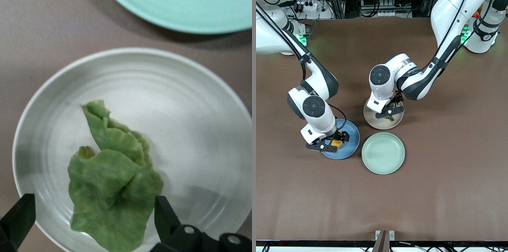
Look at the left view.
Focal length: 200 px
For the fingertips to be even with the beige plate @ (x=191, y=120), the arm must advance 0.6 centimeters.
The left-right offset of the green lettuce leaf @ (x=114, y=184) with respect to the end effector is 1.5 centimeters right.
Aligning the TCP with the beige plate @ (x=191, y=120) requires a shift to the right.
